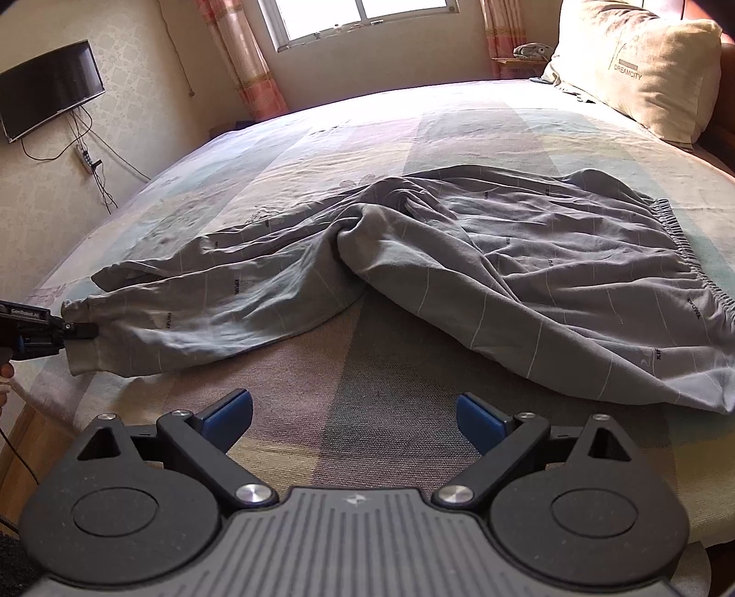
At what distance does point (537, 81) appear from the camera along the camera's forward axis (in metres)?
1.103

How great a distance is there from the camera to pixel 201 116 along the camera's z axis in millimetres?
2273

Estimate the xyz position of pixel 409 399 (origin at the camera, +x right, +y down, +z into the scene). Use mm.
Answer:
(37, 57, 228)

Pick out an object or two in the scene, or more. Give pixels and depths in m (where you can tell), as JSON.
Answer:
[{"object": "bed", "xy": [414, 138], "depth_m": 0.625}, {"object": "pillow", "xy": [643, 69]}]

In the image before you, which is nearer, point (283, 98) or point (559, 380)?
point (559, 380)

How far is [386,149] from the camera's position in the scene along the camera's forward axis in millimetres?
608

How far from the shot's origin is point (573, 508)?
0.047 metres

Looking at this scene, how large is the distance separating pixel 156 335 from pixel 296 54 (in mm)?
2702

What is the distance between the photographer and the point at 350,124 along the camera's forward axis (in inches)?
33.95

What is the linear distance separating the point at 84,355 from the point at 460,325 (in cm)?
38.2

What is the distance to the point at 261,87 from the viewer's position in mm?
2136

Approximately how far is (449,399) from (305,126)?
1.085 meters

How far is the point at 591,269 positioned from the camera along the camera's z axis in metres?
0.237

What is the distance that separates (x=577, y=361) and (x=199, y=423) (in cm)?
20.5

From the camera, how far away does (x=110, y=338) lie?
301 mm

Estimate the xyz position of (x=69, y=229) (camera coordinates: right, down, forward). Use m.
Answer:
(-1.551, -0.470, 1.333)

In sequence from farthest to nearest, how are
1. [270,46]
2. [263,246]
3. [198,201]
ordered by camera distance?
[270,46] → [198,201] → [263,246]

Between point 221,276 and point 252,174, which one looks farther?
point 252,174
